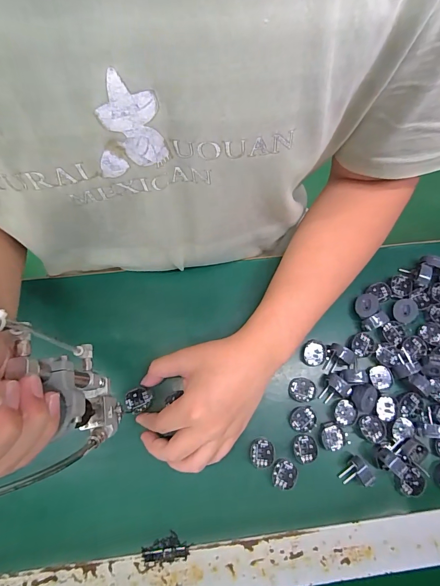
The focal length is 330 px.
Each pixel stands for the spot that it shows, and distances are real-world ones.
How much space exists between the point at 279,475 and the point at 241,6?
37.1 cm

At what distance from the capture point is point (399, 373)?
356 mm

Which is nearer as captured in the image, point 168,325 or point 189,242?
point 189,242

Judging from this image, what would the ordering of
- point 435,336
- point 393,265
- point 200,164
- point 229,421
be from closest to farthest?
point 200,164
point 229,421
point 435,336
point 393,265

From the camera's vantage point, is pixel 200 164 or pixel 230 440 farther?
pixel 230 440

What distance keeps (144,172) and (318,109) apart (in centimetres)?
12.8

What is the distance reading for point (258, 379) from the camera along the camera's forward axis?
13.06 inches

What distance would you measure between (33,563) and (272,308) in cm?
34.0

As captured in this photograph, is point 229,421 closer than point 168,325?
Yes

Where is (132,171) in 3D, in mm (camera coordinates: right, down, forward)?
(-62, -86, 246)

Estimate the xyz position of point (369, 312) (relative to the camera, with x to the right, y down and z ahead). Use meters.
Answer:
(0.168, 0.022, 0.365)

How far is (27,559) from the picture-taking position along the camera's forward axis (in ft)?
1.084

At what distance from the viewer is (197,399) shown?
30.3cm

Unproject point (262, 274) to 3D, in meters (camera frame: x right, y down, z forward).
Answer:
(0.049, -0.021, 0.376)

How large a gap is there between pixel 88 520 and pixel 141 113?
36.9cm

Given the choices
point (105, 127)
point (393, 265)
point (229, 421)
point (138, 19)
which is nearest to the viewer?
point (138, 19)

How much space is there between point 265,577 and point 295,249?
0.330 m

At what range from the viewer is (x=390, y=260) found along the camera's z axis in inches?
16.06

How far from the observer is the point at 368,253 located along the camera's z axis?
1.154ft

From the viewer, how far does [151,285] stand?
0.400 meters

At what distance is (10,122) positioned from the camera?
20.4 centimetres

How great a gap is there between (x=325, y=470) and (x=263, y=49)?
0.367 meters

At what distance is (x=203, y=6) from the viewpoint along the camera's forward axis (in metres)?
0.168
